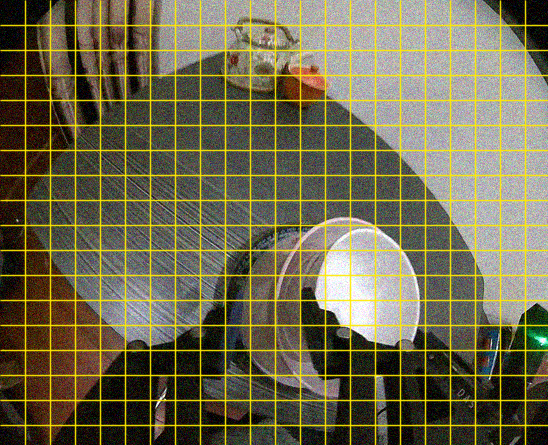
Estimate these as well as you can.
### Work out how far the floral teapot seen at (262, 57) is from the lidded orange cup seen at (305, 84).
0.093 metres

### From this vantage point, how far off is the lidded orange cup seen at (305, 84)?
0.261 metres

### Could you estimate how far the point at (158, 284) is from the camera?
0.156 metres

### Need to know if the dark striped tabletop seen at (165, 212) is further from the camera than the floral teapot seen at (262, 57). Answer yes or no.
No

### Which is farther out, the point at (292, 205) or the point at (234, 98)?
The point at (234, 98)

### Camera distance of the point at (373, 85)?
0.322 metres

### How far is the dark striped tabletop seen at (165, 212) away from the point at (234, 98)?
0.215 metres

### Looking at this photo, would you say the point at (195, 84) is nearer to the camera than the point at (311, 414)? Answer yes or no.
No

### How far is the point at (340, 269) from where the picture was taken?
0.150 metres

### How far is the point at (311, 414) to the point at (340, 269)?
0.154 metres

